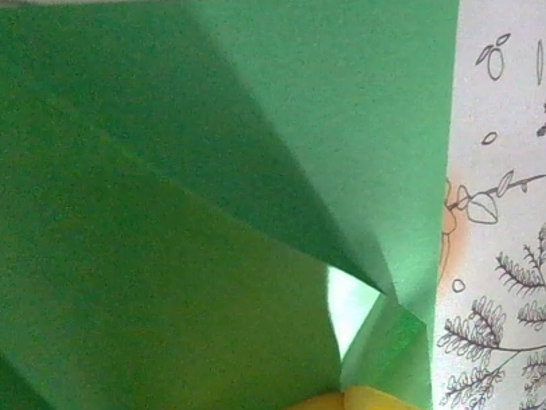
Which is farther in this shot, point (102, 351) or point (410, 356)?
point (410, 356)

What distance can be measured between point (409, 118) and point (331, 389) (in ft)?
0.152

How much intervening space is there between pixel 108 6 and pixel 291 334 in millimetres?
50

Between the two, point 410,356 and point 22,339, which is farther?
point 410,356

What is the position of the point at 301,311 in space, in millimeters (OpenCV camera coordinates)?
(4, 16, 78)

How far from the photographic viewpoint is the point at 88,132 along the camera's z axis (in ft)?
0.184

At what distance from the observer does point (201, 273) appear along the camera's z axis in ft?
0.222

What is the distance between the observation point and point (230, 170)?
0.066 meters

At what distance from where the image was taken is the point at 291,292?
0.250 ft

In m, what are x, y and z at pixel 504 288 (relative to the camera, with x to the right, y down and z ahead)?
(0.053, 0.019, 0.113)

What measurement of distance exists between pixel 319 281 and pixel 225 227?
0.019m

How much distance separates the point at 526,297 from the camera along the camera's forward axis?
0.395 feet

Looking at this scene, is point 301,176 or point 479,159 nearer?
point 301,176

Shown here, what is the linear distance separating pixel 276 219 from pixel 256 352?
0.020 m

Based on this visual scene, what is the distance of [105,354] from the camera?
0.064 meters

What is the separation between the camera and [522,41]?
3.67 inches

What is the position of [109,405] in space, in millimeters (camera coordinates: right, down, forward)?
(-20, 25, 66)

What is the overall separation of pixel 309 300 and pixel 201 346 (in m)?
0.018

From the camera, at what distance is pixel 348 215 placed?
3.09 inches

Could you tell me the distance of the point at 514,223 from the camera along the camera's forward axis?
10.8 cm
